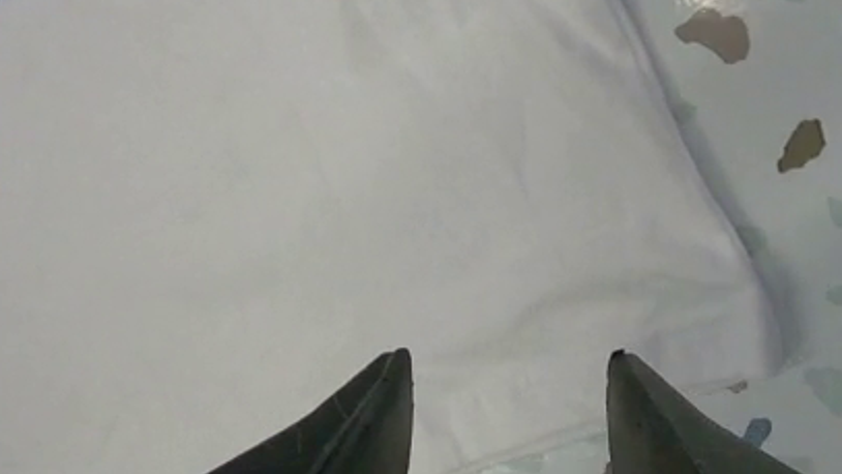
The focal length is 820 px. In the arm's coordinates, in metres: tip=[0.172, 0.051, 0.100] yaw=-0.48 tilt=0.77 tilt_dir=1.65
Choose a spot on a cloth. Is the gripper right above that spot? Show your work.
Cloth: pixel (247, 85)
Going straight down, the gripper lands at: (660, 267)
Offset right in the image ≈ -0.146 m
Offset up in the image ≈ 0.049 m
Image right, in the arm's axes = (cos(yaw), sin(yaw)) = (cos(-0.48), sin(-0.48)) = (0.887, -0.462)
Image up, in the arm's axes = (-sin(yaw), cos(yaw)) = (0.462, 0.887)
Move = offset right × image right + offset up × image up = -0.146 × (0.887, -0.462) + 0.049 × (0.462, 0.887) = (-0.107, 0.111) m
Target = tip + move = (0.172, 0.051) + (-0.107, 0.111) = (0.065, 0.162) m
Distance to move = √((-0.107)² + 0.111²) = 0.154 m
Lined up (within 0.02 m)? 0.154 ≥ 0.02, so no
